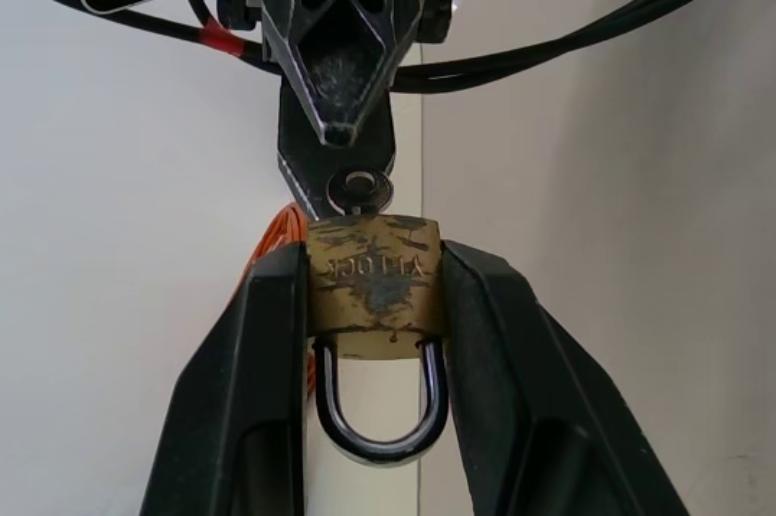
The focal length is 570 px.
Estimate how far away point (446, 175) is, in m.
0.44
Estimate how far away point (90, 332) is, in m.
0.63
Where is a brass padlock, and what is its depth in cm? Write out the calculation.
Location: (377, 281)
Edge pixels: (375, 216), (378, 358)
Size in pixels = √((378 − 375)² + (358 − 216)²) = 142 px
Actual size ≈ 2.4 cm
Distance = focal length × actual size / size in pixels = 570 × 2.4 / 142 = 9.6 cm
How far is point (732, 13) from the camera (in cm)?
22.3
